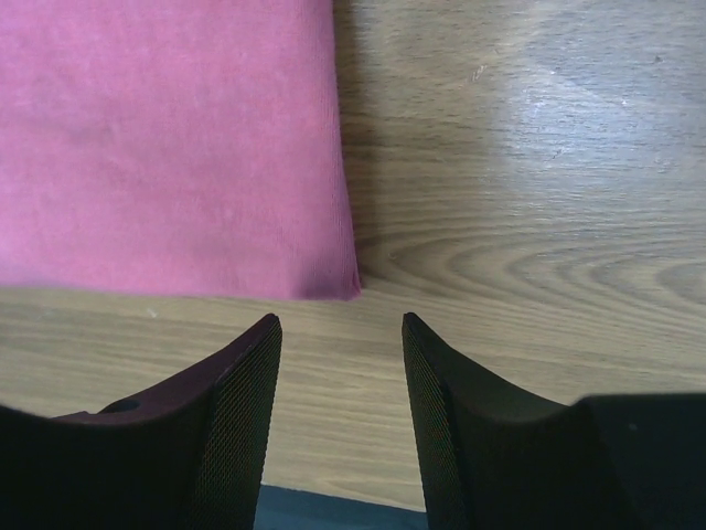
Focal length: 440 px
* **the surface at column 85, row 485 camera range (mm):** 49
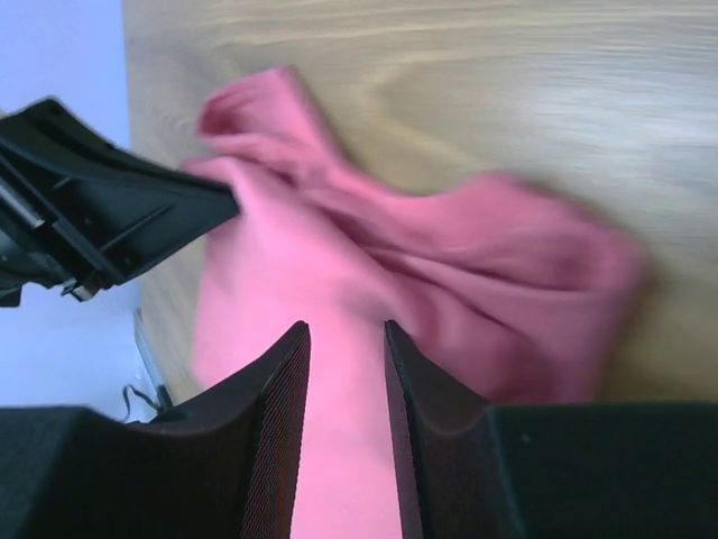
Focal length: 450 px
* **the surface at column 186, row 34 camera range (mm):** 344
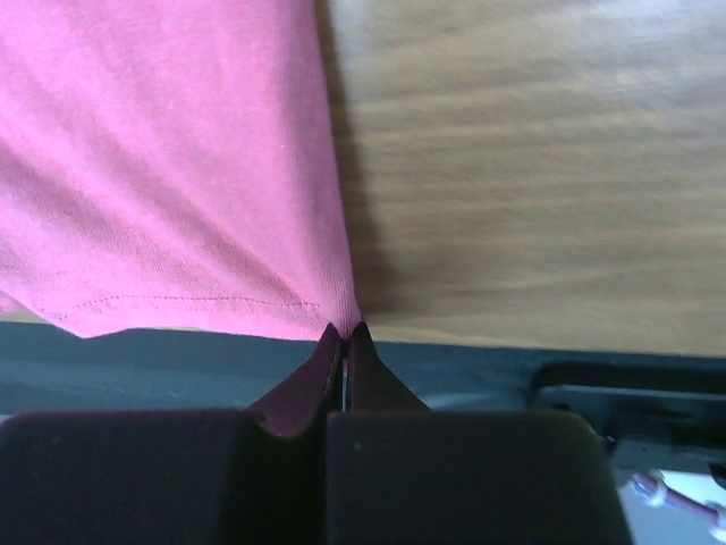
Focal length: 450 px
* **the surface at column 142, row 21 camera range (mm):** 87
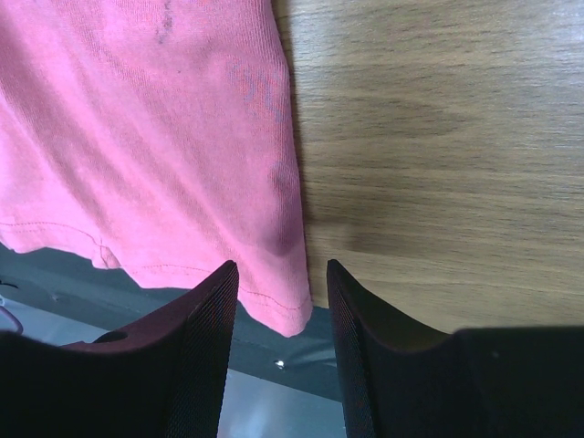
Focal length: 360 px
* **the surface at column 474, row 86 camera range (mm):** 95
